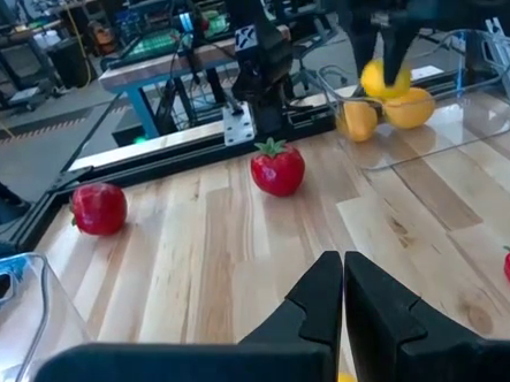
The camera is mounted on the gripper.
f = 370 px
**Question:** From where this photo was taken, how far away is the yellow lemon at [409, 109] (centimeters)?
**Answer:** 52.9

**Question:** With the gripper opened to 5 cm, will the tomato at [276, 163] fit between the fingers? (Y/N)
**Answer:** N.

